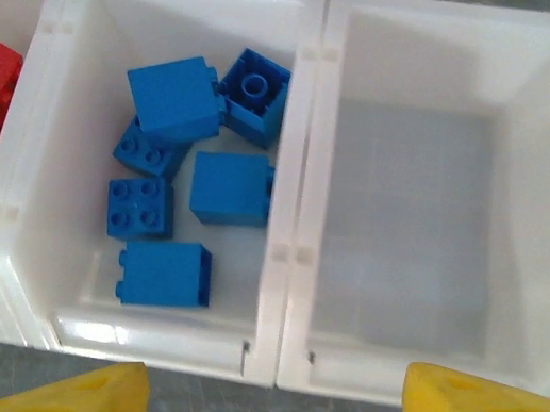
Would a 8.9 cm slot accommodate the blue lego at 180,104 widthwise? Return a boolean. true
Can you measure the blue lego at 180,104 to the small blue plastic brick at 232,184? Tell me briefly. Somewhere around 4.7 cm.
